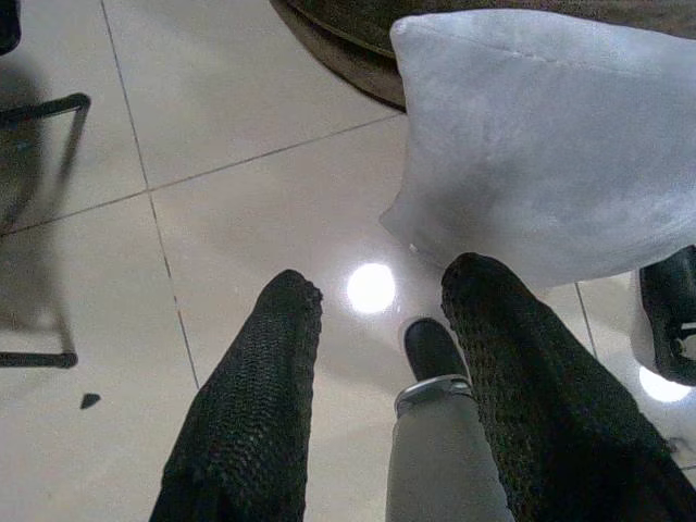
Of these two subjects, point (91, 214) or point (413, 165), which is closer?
point (413, 165)

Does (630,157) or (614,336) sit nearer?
(630,157)

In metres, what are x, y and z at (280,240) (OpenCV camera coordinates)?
(-0.116, -0.030, 0.710)

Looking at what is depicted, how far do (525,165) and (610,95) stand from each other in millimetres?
66

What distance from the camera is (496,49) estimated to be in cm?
28.0

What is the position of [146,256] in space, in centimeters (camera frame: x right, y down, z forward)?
(-34.4, -0.6, 73.6)

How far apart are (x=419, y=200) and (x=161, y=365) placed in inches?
20.86

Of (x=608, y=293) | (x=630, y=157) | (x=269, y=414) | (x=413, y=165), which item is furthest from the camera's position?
(x=608, y=293)

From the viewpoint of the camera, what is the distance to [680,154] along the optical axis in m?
0.280

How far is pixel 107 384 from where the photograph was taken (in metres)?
0.729

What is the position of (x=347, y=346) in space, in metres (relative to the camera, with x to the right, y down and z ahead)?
(-0.008, 0.135, 0.688)

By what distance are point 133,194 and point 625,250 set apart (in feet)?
2.353

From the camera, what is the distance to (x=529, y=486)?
0.201 ft

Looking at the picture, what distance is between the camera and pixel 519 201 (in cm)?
34.4

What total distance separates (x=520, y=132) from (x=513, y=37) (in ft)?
0.194

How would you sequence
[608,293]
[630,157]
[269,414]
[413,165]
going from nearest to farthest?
[269,414]
[630,157]
[413,165]
[608,293]

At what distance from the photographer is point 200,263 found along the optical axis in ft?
2.377

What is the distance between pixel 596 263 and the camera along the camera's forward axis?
37.2 cm

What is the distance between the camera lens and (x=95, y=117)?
76.4cm

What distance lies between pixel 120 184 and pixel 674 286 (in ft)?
2.818

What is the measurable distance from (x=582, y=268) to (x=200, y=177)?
589mm

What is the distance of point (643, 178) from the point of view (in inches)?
11.64

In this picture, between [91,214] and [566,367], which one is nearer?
[566,367]
